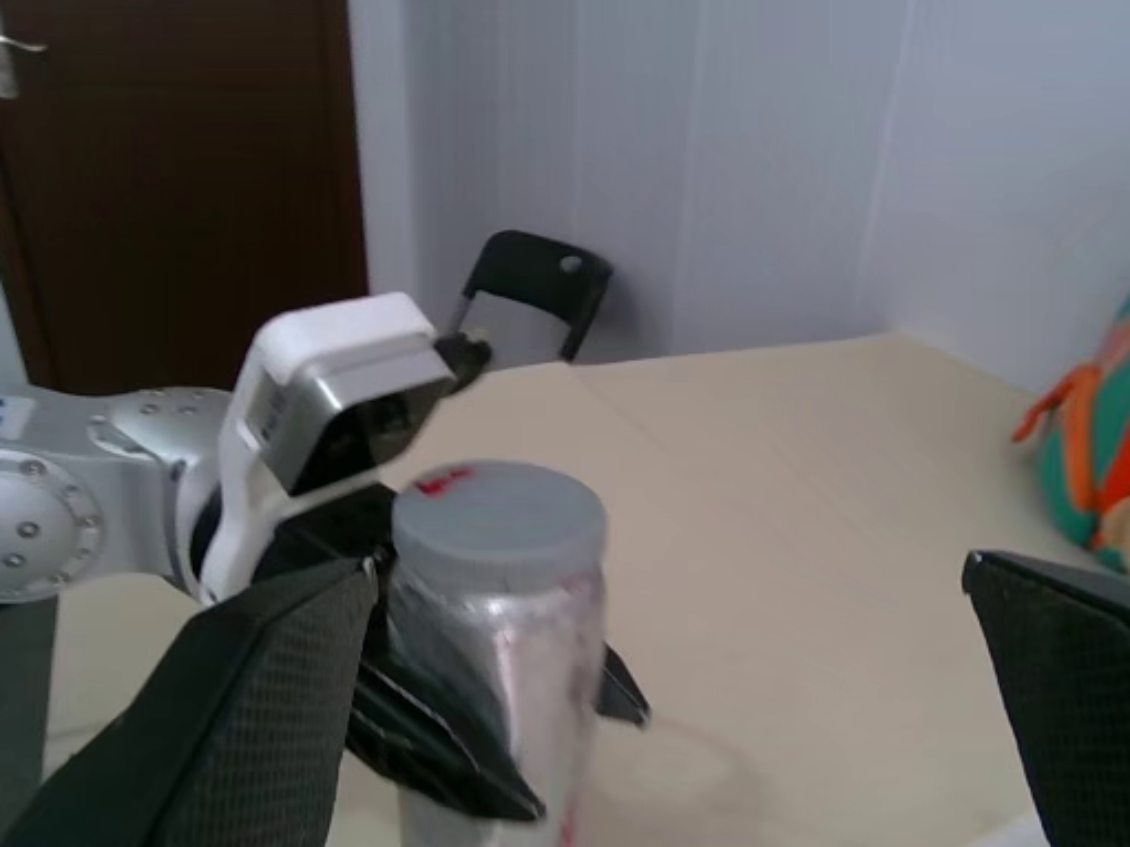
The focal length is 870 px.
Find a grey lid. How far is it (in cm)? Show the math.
Pixel: (476, 525)
Opposite edges: (392, 526), (604, 526)
Apparent size = 604 - 392 = 212 px
True size ≈ 4.4 cm
Distance = focal length * true size / apparent size = 870 * 4.4 / 212 = 18.1 cm
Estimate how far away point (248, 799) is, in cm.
6.6
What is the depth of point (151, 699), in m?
0.067
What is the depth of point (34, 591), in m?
0.258
